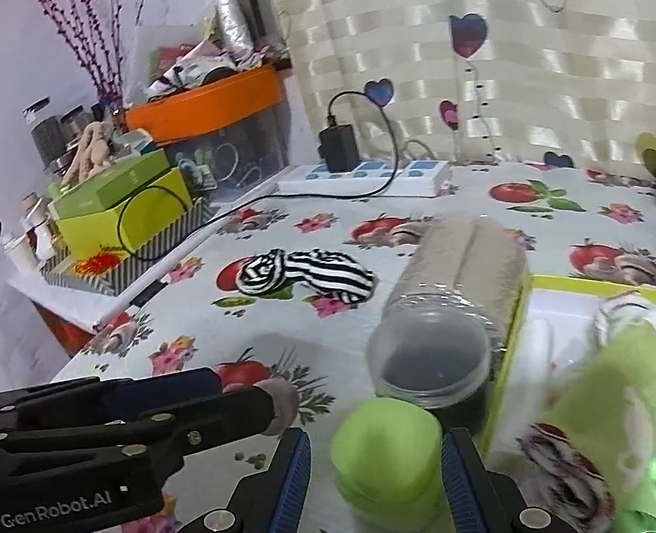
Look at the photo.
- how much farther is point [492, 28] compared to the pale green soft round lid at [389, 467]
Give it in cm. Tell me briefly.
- 29.4 cm more distance.
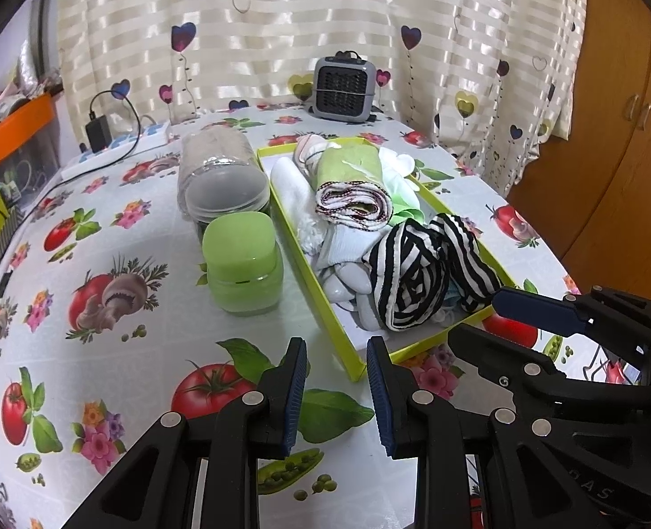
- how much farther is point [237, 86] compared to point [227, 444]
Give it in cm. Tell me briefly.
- 43.9 cm more distance.
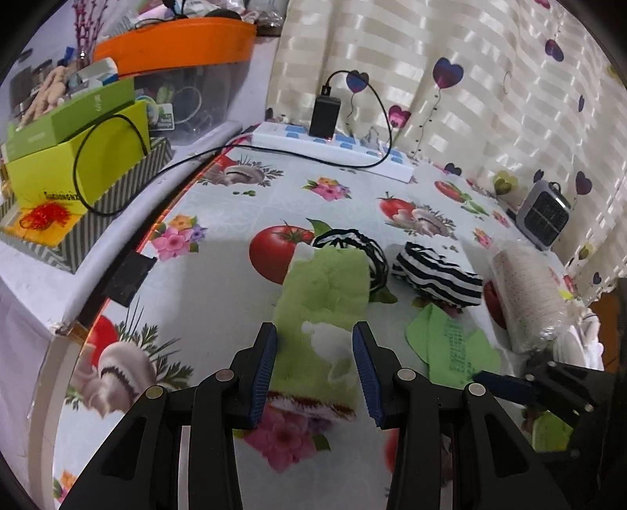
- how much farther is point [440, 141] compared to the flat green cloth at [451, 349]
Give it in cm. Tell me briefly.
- 23.9 cm more distance.
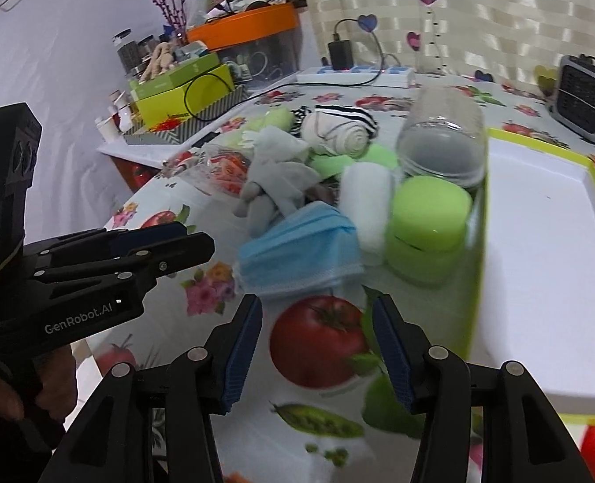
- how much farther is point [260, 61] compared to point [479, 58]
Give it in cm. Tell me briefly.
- 20.8 cm more distance.
